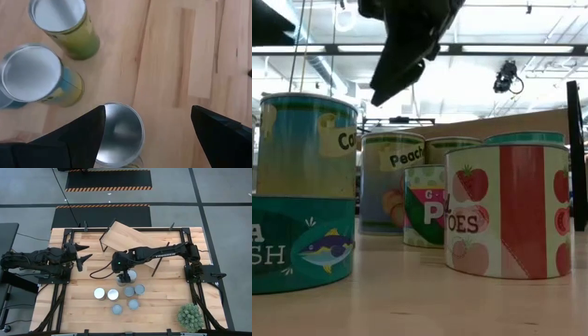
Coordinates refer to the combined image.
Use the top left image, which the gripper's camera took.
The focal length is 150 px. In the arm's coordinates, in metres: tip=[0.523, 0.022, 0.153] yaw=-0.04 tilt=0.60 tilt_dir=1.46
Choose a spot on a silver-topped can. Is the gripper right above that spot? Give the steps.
Silver-topped can: at (121, 130)
Where the gripper would land: (138, 117)
Offset right in the picture ≈ -0.024 m
Offset up in the picture ≈ -0.016 m
Picture right, in the arm's axes = (cos(yaw), sin(yaw)) = (cos(-0.04), sin(-0.04)) = (0.999, -0.040)
Picture up, in the arm's axes = (-sin(yaw), cos(yaw)) = (0.040, 0.999)
Move = offset right × picture right + offset up × picture up = -0.024 × (0.999, -0.040) + (-0.016) × (0.040, 0.999) = (-0.025, -0.015) m
New position = tip + move = (0.523, 0.022) + (-0.025, -0.015) = (0.498, 0.007) m
Length of the move = √((-0.025)² + (-0.015)²) = 0.029 m
Lined up (within 0.02 m)? 0.029 ≥ 0.02, so no
